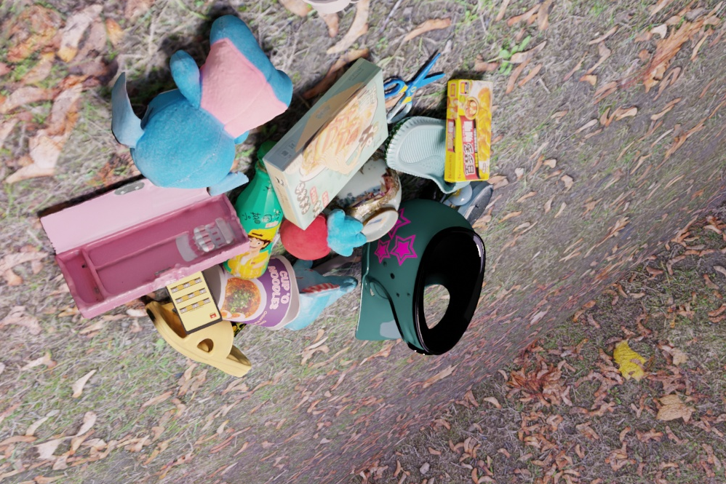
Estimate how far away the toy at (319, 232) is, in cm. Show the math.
Endpoints: (282, 243), (363, 226)
Real size ≈ 12.3 cm
Size in pixels = √((363 - 282)² + (243 - 226)²) = 83 px
Focal length ≈ 670 px
Distance from the camera = focal length × real size / size in pixels = 670 × 12.3 / 83 = 99.3 cm
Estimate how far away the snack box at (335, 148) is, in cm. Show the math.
Endpoints: (383, 78), (275, 195)
Real size ≈ 20.8 cm
Size in pixels = √((383 - 275)² + (195 - 78)²) = 159 px
Distance from the camera = focal length × real size / size in pixels = 670 × 20.8 / 159 = 87.6 cm
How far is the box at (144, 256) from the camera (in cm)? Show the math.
Endpoints: (60, 270), (227, 198)
Real size ≈ 22.5 cm
Size in pixels = √((227 - 60)² + (270 - 198)²) = 182 px
Distance from the camera = focal length × real size / size in pixels = 670 × 22.5 / 182 = 82.8 cm
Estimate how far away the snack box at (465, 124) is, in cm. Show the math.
Endpoints: (470, 79), (467, 181)
Real size ≈ 15.5 cm
Size in pixels = √((470 - 467)² + (181 - 79)²) = 102 px
Distance from the camera = focal length × real size / size in pixels = 670 × 15.5 / 102 = 101.8 cm
